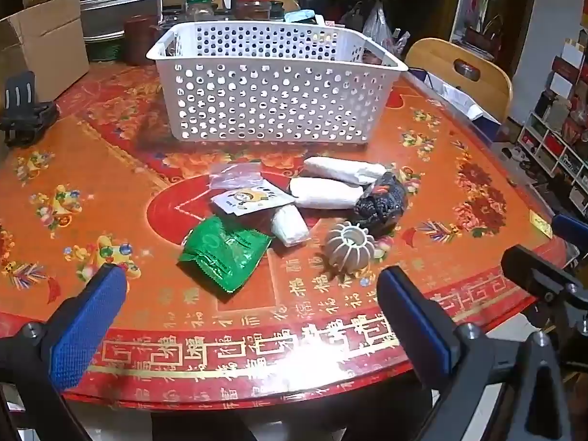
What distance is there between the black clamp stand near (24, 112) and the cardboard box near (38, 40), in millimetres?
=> 156
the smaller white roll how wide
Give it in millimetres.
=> 29
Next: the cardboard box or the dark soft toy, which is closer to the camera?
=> dark soft toy
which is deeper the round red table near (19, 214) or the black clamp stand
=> black clamp stand
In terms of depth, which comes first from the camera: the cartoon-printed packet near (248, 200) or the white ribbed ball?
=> white ribbed ball
